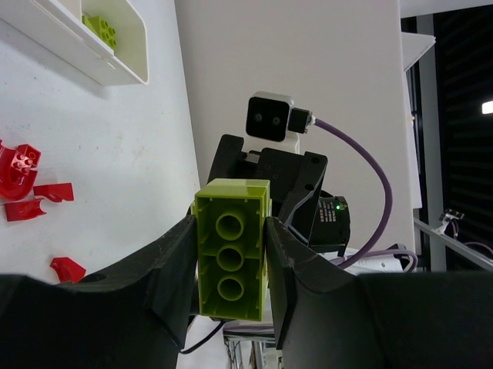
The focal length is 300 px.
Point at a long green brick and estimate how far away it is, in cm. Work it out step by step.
Position in the image: (231, 258)
Opposite edges: (224, 317), (233, 179)
Apparent size = sqrt((233 - 224)^2 + (317 - 179)^2) = 138 px
Actual size: about 6.9 cm
Distance = focal length * actual size / apparent size = 300 * 6.9 / 138 = 15.0 cm
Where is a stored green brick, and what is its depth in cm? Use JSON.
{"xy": [102, 29], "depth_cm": 38.2}
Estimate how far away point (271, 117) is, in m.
0.29
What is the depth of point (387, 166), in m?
0.77
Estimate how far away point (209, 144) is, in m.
0.81
